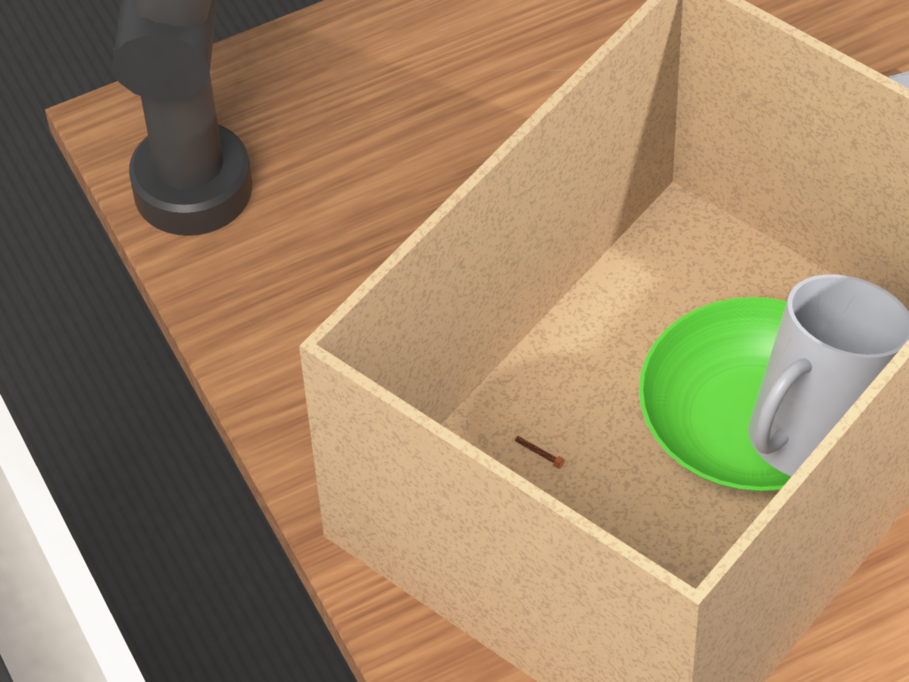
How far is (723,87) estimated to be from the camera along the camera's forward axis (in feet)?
6.172

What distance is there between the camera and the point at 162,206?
6.444ft

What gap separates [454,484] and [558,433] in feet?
0.795

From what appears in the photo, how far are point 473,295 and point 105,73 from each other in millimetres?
1338

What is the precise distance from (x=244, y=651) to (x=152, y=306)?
721 millimetres

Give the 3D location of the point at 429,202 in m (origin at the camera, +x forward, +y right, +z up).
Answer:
(2.000, -0.018, 0.102)

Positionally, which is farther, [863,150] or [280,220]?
[280,220]

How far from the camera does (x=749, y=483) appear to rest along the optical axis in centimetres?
182.4

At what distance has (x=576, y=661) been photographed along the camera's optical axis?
1.700 m

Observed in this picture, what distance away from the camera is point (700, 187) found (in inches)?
78.07

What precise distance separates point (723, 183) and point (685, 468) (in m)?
0.232

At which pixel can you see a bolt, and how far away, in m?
(542, 453), 1.856 m

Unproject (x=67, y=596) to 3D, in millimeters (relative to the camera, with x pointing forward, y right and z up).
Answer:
(1667, -239, -158)

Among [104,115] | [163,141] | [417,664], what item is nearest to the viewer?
[417,664]

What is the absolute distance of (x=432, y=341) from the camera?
5.890ft

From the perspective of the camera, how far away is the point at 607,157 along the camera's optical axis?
6.160 ft

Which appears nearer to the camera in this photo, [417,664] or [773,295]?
[417,664]

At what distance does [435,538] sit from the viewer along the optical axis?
1715 millimetres
